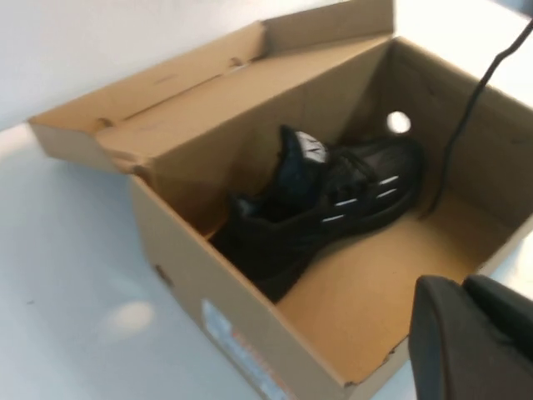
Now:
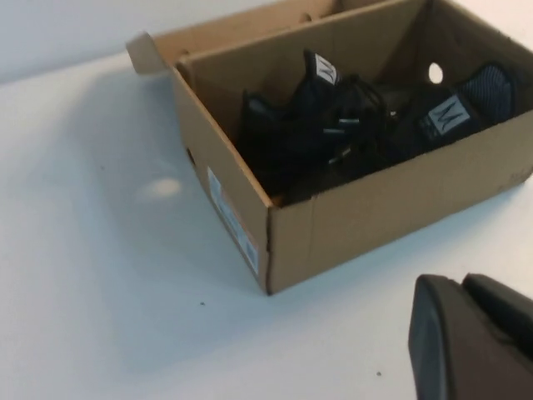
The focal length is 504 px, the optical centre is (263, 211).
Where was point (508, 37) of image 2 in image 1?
[497, 91]
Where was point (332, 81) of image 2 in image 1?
[321, 159]
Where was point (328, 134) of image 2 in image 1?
[328, 222]
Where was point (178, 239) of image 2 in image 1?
[169, 390]
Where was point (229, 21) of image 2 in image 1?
[154, 79]
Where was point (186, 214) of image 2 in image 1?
[170, 349]
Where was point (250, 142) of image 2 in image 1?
[240, 249]
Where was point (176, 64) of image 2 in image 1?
[135, 168]
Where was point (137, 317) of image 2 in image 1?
out of view
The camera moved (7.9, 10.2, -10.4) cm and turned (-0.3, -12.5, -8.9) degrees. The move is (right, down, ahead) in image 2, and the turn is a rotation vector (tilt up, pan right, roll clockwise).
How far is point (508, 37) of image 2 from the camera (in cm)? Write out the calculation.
In image 1: (497, 91)
Lens distortion: small
Without the rotation = (497, 91) rotated by (0.3, 12.5, 8.9) degrees = (668, 123)
Shift in x = 668 - 508 = 160 px
Pixels from centre = 668 - 263 = 405 px
Depth = (focal length * move right - pixels from centre * move ahead) / shift = (504 * 7.9 - 405 * (-10.4)) / 160 = (3981.6 - (-4212)) / 160 = 8193.6 / 160 = 51.2 cm
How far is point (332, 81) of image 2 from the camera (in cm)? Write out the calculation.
In image 1: (321, 159)
Lens distortion: small
Without the rotation = (321, 159) rotated by (0.3, 12.5, 8.9) degrees = (445, 172)
Shift in x = 445 - 332 = 113 px
Pixels from centre = 445 - 263 = 182 px
Depth = (focal length * move right - pixels from centre * move ahead) / shift = (504 * 7.9 - 182 * (-10.4)) / 113 = (3981.6 - (-1892.8)) / 113 = 5874.4 / 113 = 52.0 cm
